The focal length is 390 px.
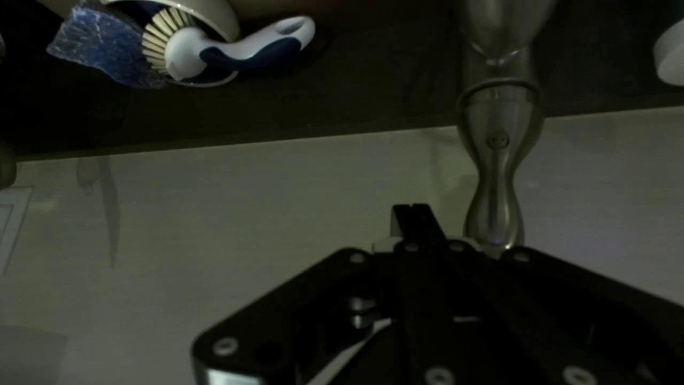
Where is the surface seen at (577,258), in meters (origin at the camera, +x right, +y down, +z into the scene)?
(0.179, 0.050, 0.301)

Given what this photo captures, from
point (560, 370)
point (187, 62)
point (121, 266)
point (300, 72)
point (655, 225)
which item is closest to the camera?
point (560, 370)

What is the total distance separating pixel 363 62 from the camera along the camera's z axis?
15.34 inches

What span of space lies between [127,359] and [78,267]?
0.139m

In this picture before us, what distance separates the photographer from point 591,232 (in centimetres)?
30.2

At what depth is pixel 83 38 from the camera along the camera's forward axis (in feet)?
1.094

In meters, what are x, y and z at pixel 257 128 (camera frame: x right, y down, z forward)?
(-0.093, -0.069, 0.420)

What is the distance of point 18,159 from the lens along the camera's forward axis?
56.0cm

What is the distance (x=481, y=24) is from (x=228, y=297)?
34.4 cm

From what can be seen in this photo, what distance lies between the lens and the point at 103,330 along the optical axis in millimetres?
423

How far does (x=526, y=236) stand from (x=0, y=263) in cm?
63.0

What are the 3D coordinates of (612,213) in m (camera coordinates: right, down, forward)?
(0.205, 0.016, 0.301)

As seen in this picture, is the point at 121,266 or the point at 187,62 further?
the point at 121,266

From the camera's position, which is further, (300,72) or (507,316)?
(300,72)

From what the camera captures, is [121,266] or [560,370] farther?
[121,266]

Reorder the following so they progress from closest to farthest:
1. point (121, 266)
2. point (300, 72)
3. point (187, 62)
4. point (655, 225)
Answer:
point (655, 225) < point (187, 62) < point (300, 72) < point (121, 266)

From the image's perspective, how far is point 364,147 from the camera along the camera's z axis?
1.268ft

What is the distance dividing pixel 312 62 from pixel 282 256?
0.662ft

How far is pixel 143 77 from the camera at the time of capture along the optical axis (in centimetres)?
39.4

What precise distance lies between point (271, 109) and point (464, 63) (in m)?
0.232

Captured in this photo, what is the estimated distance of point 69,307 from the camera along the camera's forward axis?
450 mm

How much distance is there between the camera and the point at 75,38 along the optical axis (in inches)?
13.03

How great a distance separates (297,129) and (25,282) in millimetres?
398
